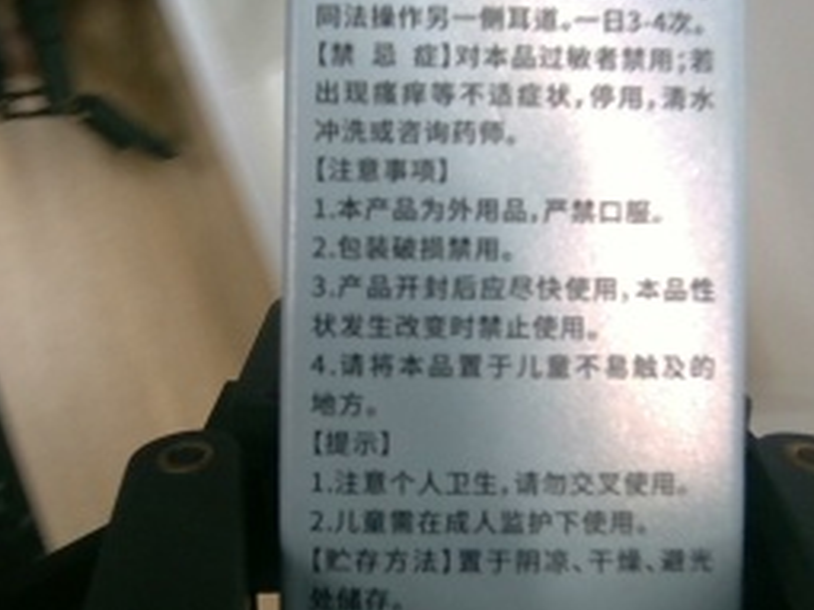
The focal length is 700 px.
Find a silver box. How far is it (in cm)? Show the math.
Location: (509, 301)
Opposite edges: (285, 300), (742, 300)
Size in the image = 742 − 285 = 457 px
Physical size ≈ 4.5 cm
Depth = focal length × physical size ÷ size in the image = 700 × 4.5 ÷ 457 = 6.9 cm
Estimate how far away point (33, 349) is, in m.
0.302
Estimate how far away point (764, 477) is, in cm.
7.0
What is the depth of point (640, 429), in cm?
6.7
